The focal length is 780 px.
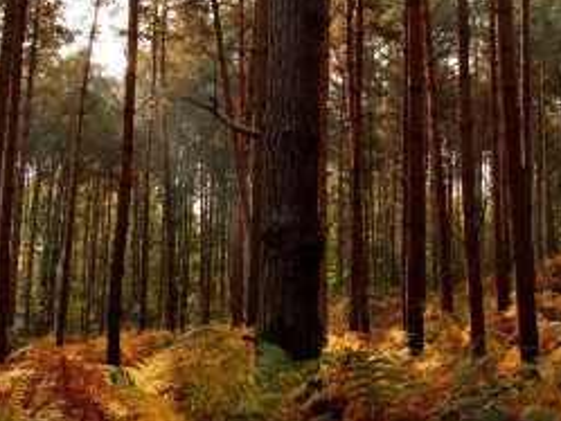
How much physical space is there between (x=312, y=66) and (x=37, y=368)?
3425 mm

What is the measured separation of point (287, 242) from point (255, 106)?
10.7 meters

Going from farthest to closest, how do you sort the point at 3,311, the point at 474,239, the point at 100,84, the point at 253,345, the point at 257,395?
the point at 100,84, the point at 3,311, the point at 474,239, the point at 253,345, the point at 257,395

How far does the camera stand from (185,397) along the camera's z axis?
402cm

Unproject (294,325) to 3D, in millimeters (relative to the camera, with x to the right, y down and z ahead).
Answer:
(92, 600, 4360)

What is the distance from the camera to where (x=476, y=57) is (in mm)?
27134

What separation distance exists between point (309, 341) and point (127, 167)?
7669 millimetres

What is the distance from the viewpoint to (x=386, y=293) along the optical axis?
30739 mm

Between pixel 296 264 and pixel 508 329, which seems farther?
pixel 508 329

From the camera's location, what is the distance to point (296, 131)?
4.35 meters

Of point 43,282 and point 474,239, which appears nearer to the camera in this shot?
point 474,239

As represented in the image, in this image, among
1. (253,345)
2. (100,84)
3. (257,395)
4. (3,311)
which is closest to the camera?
(257,395)

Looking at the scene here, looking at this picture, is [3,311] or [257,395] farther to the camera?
[3,311]

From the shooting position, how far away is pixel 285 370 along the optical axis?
3.96 m

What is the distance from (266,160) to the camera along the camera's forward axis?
4.42 metres

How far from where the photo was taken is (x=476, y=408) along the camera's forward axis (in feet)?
14.9

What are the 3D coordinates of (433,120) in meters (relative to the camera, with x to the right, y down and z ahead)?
(2.30, -1.35, 11.48)

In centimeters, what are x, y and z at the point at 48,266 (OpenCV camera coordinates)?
(-1052, 239, 3886)

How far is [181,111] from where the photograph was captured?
38.6 m

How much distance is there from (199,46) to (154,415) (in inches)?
662

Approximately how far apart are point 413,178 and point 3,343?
7305 millimetres

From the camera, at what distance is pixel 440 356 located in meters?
9.13

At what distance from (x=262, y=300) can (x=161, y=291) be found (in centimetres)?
3095
